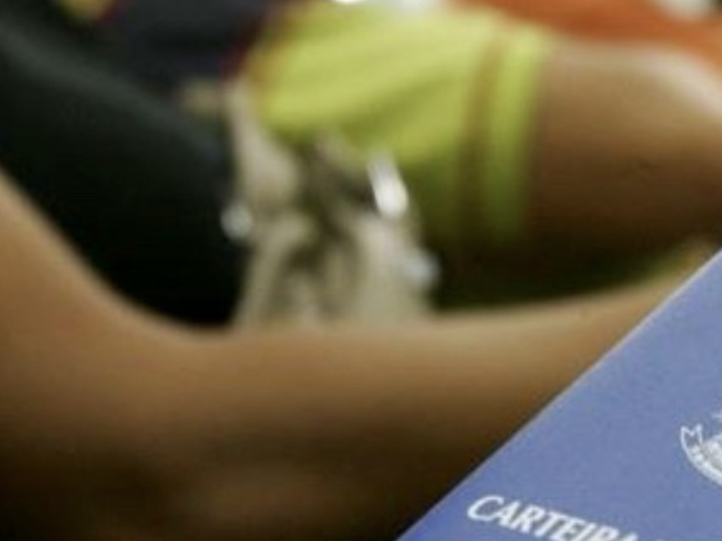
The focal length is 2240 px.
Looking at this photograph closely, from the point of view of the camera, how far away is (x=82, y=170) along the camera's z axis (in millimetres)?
1097

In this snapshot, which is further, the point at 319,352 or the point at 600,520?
the point at 319,352

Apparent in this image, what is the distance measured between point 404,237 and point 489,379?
334 mm

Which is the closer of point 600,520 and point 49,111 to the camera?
point 600,520

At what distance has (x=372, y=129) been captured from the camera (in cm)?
135

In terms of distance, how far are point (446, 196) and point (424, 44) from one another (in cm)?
10

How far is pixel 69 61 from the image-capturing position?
1261 mm

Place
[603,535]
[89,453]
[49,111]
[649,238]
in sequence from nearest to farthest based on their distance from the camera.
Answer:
[603,535] < [89,453] < [49,111] < [649,238]

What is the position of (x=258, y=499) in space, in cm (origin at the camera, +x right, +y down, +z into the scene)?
(-4, 9, 93)

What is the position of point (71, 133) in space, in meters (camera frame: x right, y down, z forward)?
(-0.14, -0.07, 1.11)

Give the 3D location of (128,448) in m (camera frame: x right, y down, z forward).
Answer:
(-0.09, 0.07, 0.92)

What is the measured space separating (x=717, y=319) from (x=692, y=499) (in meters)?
0.07

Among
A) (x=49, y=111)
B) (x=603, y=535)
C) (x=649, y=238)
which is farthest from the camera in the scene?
(x=649, y=238)

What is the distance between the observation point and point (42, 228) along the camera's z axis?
3.17 ft

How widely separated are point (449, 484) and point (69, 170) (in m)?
0.28

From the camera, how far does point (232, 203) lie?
1176 mm

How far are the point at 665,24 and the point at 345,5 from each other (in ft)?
1.21

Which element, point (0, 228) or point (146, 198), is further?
point (146, 198)

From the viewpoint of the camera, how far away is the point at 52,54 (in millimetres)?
1256

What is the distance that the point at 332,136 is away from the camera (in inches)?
52.0

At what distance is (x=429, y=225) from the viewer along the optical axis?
1346 millimetres

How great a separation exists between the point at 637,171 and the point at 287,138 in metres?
0.21

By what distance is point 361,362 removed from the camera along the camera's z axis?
36.7 inches
